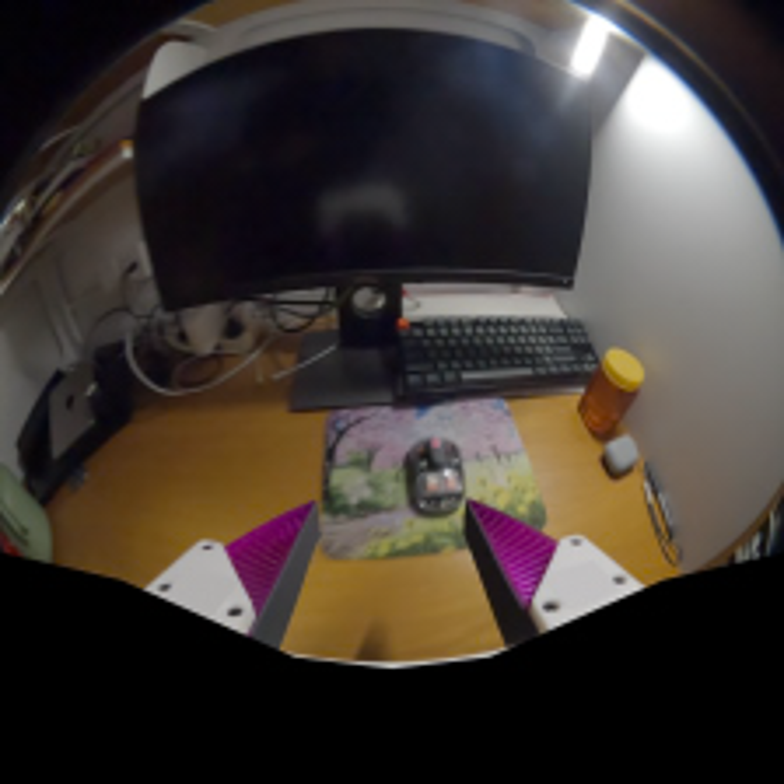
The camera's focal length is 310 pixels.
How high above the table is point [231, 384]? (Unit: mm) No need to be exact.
0 millimetres
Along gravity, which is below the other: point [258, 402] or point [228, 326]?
point [258, 402]
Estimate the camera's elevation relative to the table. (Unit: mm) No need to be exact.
335 millimetres
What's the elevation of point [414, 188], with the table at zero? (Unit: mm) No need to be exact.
290 millimetres
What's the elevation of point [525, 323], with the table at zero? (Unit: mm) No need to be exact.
73 millimetres
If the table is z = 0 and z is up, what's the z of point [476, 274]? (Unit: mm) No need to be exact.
192 millimetres
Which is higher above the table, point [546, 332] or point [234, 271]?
point [234, 271]
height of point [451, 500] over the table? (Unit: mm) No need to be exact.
19 millimetres
